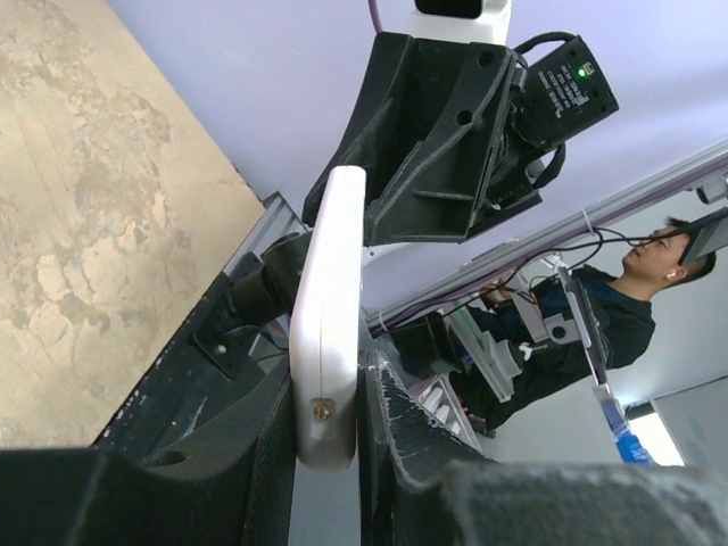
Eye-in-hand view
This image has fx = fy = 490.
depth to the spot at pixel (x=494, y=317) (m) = 1.608
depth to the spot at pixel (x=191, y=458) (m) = 0.070
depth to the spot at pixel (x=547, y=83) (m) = 0.306
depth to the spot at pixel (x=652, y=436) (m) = 2.897
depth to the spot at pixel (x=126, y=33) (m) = 0.676
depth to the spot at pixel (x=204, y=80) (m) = 0.753
